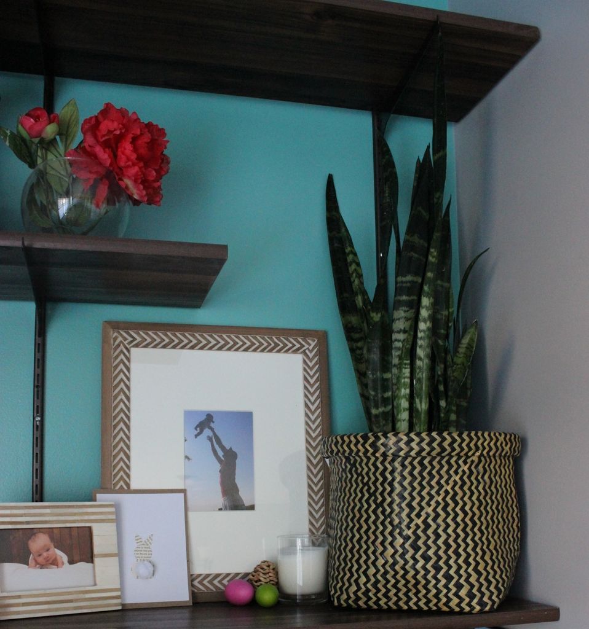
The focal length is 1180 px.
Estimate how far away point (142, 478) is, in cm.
173.8
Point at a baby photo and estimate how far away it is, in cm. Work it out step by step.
Location: (219, 460)
Opposite edges: (216, 411), (221, 510)
Size in pixels = √((221 - 216)² + (510 - 411)²) = 99 px
Actual size ≈ 15.1 cm
Depth = focal length · actual size / size in pixels = 1180 · 15.1 / 99 = 180.0 cm
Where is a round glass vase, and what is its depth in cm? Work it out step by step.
Location: (71, 201)
Opposite edges: (23, 188), (128, 215)
Size in pixels = √((128 - 23)² + (215 - 188)²) = 108 px
Actual size ≈ 14.8 cm
Depth = focal length · actual size / size in pixels = 1180 · 14.8 / 108 = 161.7 cm
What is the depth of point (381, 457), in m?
1.65
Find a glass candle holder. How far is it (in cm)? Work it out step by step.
Location: (302, 568)
Opposite edges: (301, 533), (304, 602)
Size in pixels = √((304 - 301)² + (602 - 533)²) = 69 px
Actual size ≈ 10.0 cm
Depth = focal length · actual size / size in pixels = 1180 · 10.0 / 69 = 171.0 cm
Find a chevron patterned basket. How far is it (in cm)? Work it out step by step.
Location: (422, 520)
Opposite edges: (329, 524), (518, 516)
Size in pixels = √((518 - 329)² + (524 - 516)²) = 189 px
Actual size ≈ 26.1 cm
Depth = focal length · actual size / size in pixels = 1180 · 26.1 / 189 = 163.0 cm
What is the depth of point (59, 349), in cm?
176.7
